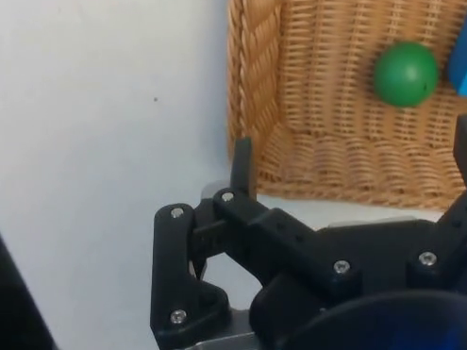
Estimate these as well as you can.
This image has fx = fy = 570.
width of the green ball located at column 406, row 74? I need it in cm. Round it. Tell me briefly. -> The green ball located at column 406, row 74 measures 4 centimeters across.
